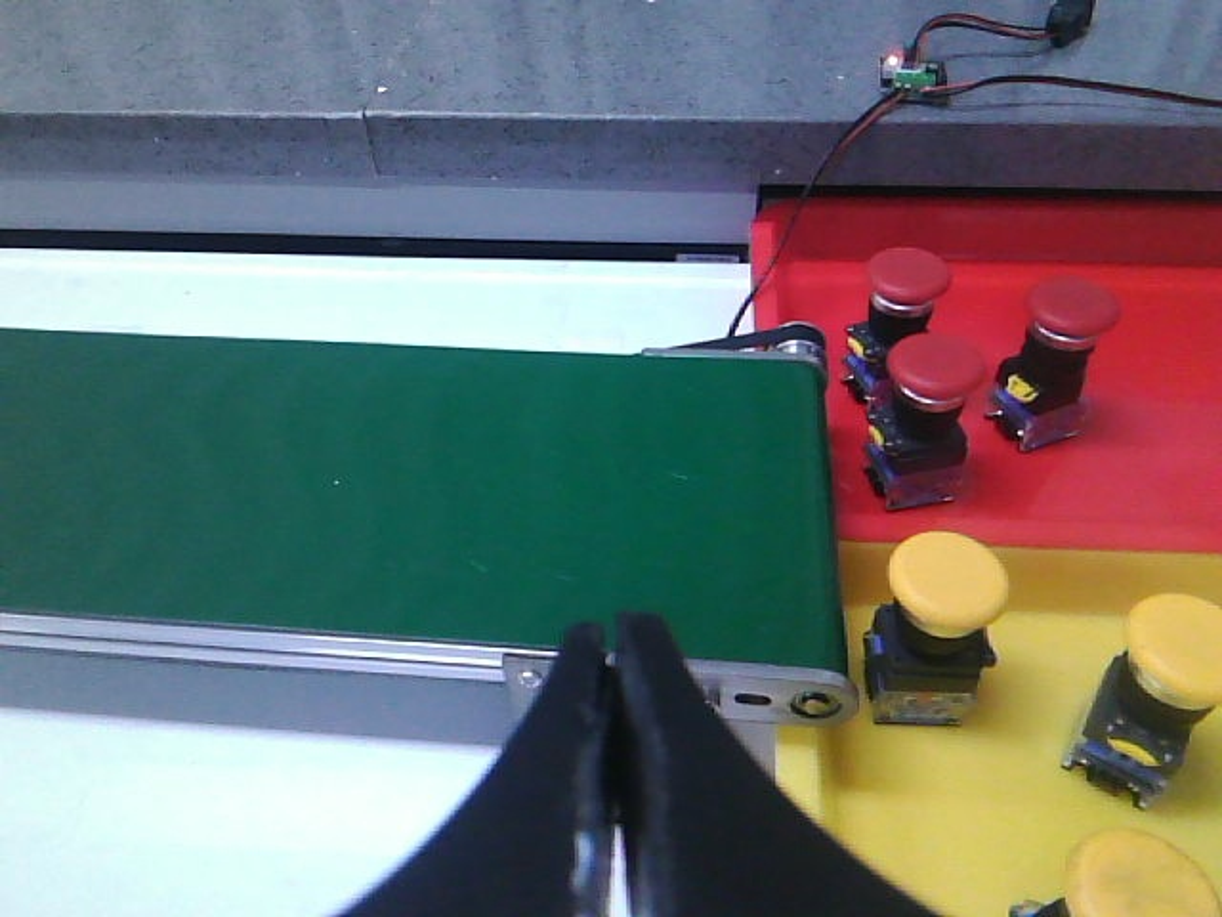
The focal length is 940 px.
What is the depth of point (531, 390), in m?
0.392
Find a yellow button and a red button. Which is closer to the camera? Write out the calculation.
Yellow button: at (948, 581), depth ≈ 30.5 cm
Red button: at (905, 276), depth ≈ 42.3 cm
Comparison: 30.5 < 42.3
Closer to the camera: yellow button
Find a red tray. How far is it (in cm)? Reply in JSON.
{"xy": [1135, 486], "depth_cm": 42.8}
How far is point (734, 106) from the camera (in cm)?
50.4
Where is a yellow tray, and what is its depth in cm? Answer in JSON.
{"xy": [969, 816], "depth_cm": 32.7}
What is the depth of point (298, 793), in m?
0.346
